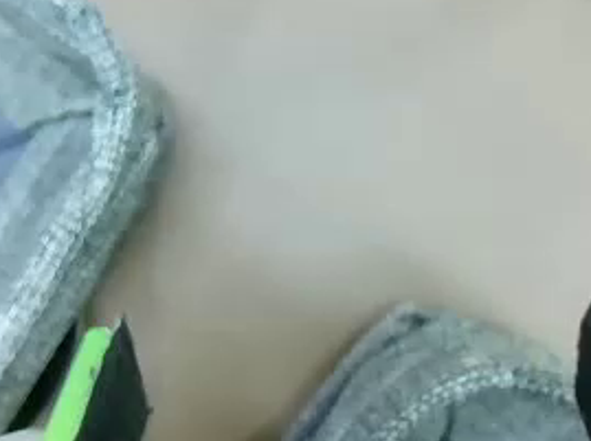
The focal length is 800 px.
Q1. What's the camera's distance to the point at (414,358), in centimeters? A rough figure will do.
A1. 20 centimeters

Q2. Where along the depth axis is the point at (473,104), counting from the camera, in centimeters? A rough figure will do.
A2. 26 centimeters

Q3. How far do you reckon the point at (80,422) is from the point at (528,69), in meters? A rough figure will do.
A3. 0.20 meters

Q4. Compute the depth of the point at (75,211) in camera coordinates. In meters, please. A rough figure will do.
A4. 0.17 meters

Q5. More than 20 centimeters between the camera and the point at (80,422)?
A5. nope

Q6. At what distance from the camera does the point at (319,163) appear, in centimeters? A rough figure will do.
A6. 25 centimeters

